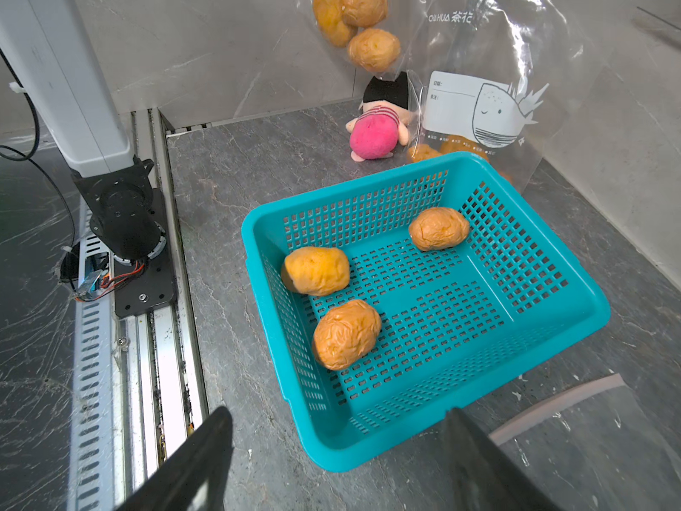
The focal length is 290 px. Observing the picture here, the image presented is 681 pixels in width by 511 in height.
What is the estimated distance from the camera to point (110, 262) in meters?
0.399

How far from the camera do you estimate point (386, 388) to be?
13.49 inches

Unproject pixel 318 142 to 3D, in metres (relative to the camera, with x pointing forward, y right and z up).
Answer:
(0.560, -0.043, 0.205)

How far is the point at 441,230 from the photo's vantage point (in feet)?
1.344

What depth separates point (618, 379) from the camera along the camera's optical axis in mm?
370

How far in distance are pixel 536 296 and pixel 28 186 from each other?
0.764 meters

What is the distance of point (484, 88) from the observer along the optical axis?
1.316 feet

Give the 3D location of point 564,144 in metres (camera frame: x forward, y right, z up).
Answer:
(0.570, 0.450, 0.209)

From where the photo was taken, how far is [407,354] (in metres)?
0.364

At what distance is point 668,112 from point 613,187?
0.122m

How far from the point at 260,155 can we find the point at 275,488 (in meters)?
0.467

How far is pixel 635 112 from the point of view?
463 millimetres

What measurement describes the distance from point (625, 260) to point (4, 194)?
99.3 cm

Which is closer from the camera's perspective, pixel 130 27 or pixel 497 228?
pixel 497 228

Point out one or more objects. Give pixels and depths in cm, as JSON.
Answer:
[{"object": "basket", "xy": [568, 308], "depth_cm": 32.9}]

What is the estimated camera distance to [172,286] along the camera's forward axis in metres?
0.386

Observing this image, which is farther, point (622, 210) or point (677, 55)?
point (622, 210)

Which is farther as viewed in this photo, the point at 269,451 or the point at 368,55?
the point at 368,55
